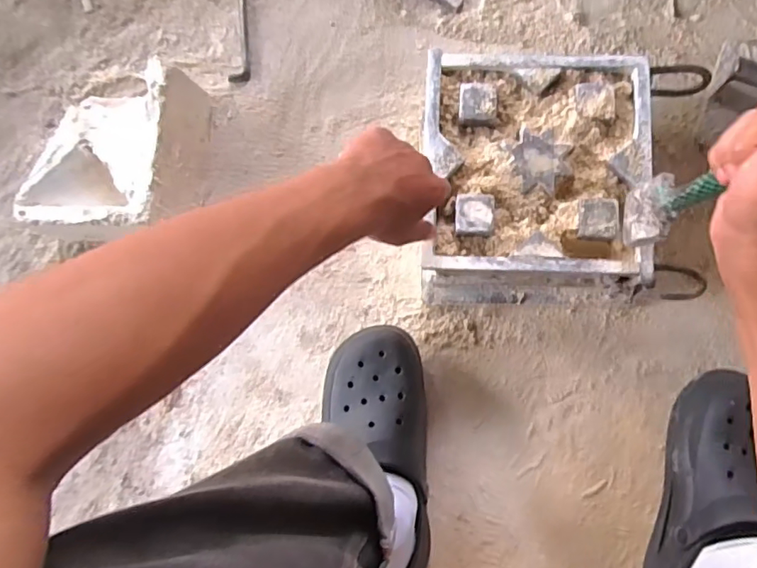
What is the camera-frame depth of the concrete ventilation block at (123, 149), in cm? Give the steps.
Edge pixels: (13, 217), (211, 98)
True span across the view: about 28.1 cm
Apparent span = sqrt((211 - 13)^2 + (217 - 98)^2) = 231 px
Focal length: about 530 px
Distance = focal length * true span / apparent span = 530 * 28.1 / 231 = 64.5 cm
